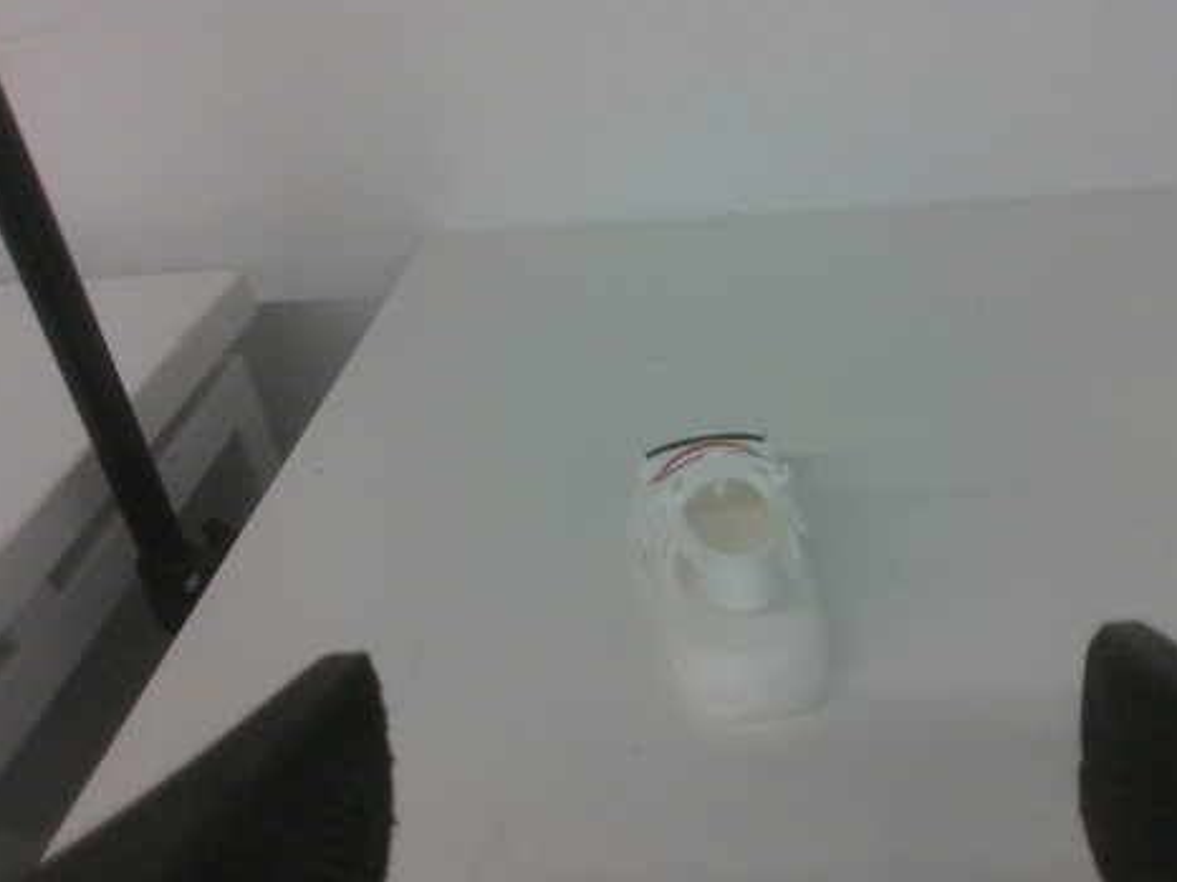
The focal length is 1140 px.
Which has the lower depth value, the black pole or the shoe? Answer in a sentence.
From the camera's viewpoint, the closer of the black pole and the shoe is the shoe.

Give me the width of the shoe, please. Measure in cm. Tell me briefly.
The breadth of the shoe is about 4.5 cm.

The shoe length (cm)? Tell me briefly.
The longest side of the shoe is approximately 9.2 cm.

